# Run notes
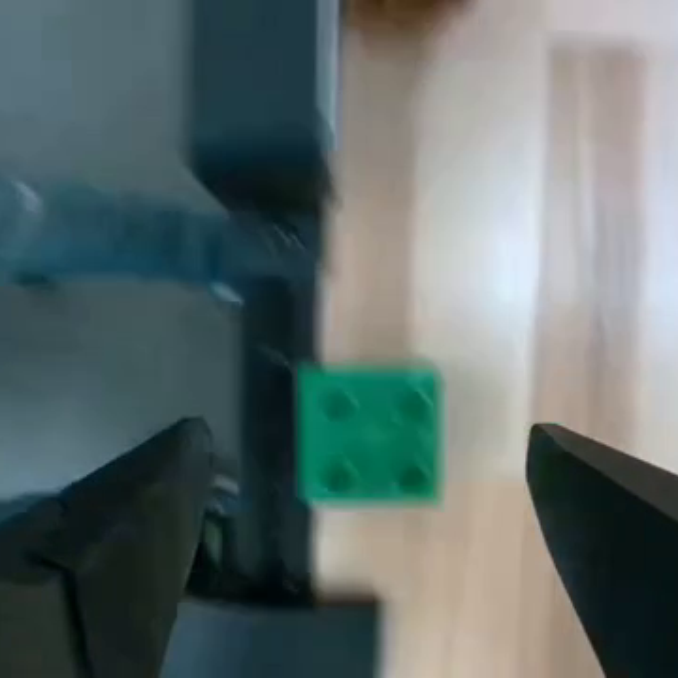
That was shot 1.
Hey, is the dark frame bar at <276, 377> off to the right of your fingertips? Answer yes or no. no
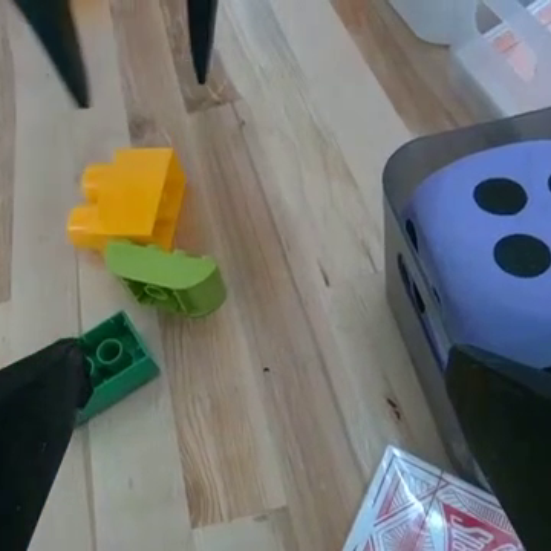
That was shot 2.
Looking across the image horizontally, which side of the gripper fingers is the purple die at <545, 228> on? right
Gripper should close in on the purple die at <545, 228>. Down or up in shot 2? up
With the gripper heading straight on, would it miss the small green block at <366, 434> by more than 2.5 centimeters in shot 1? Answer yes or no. no
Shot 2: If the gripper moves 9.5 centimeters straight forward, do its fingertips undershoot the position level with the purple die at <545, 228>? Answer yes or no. no
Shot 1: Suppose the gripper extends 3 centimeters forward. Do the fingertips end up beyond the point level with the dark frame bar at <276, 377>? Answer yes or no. no
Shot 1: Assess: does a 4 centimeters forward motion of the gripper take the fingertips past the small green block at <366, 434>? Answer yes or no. yes
